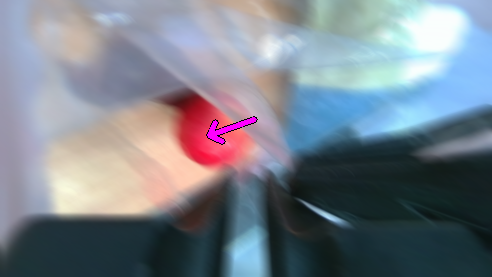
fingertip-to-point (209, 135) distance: 11.5cm
